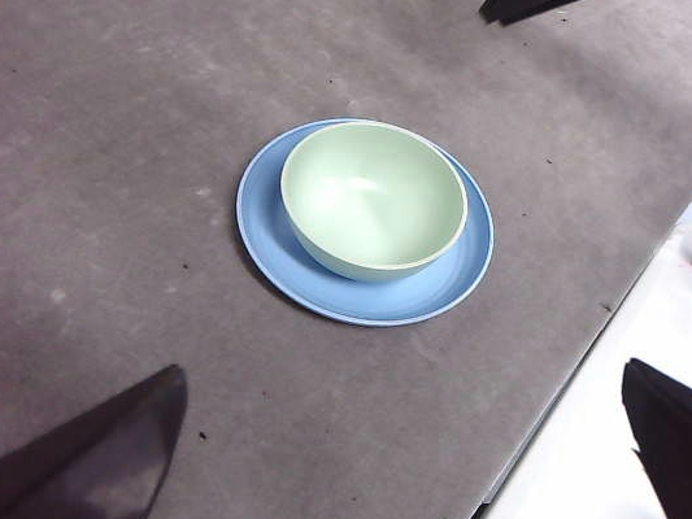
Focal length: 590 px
Operator: How far away along the pointing direction is the bowl near (374,196) from the gripper fingertips?
Robot: 367 mm
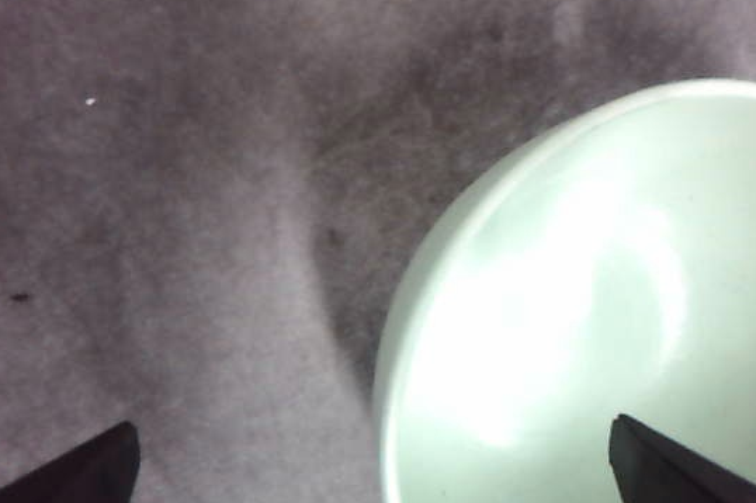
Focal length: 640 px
Operator: How far away along the pointing direction is the bowl near (606,353) from the gripper fingertips?
Robot: 60 mm
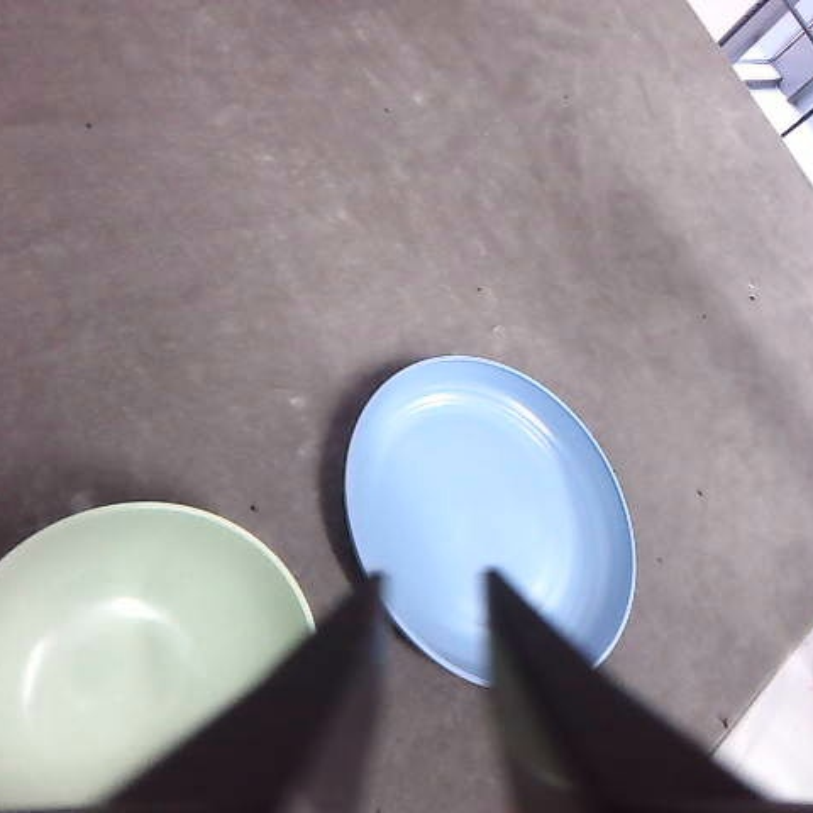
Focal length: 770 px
Operator: How far away along the pointing direction is the bowl near (119,652) from the gripper fingertips?
Robot: 170 mm
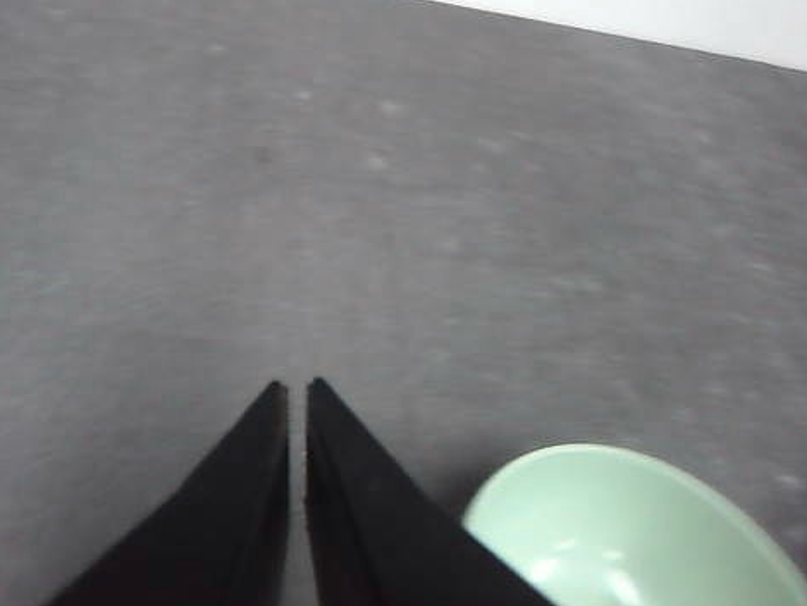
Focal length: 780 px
Operator: How far away along the pointing direction is the green bowl near (639,544) from the gripper fingertips?
Robot: 146 mm
